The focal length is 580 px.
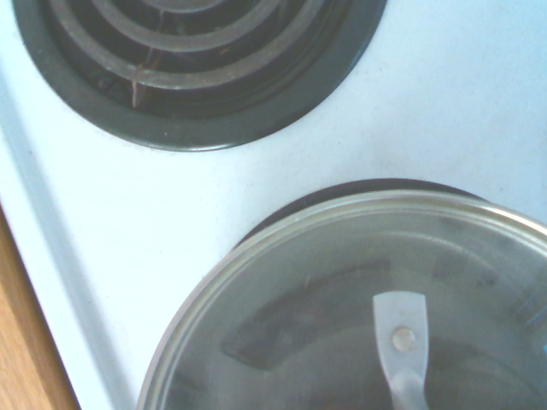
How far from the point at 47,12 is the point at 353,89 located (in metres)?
0.15

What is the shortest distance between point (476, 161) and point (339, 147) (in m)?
0.06

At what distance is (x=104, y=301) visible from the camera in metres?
0.28

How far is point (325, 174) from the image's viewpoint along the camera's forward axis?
27.5 cm

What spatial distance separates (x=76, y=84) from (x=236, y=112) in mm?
78

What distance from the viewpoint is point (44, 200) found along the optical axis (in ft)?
0.93

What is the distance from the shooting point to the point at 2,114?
0.29 metres

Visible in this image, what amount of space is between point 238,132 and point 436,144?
0.304ft

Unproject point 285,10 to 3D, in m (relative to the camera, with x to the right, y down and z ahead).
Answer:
(0.006, -0.092, 0.275)

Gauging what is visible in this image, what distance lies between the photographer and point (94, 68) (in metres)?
0.28

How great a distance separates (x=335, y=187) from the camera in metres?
0.27

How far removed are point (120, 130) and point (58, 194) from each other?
0.145 feet

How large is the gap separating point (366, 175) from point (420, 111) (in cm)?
3.8

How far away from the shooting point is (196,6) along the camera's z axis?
27.5 centimetres

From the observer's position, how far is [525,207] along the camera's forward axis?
0.27 m

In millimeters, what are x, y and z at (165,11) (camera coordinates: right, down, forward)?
(-51, -92, 277)

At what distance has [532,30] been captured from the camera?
0.27m

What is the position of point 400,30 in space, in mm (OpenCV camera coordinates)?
(59, -82, 275)
